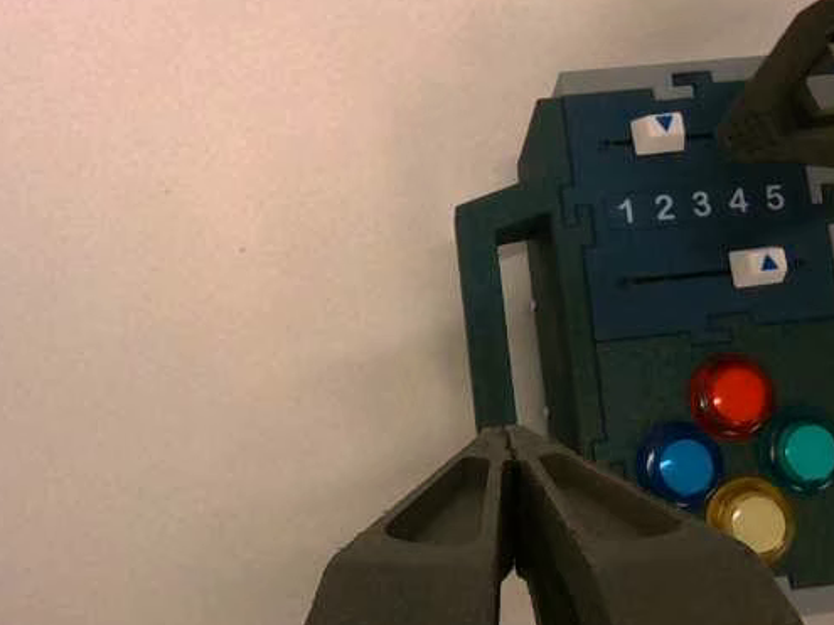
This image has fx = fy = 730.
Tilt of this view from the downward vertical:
9°
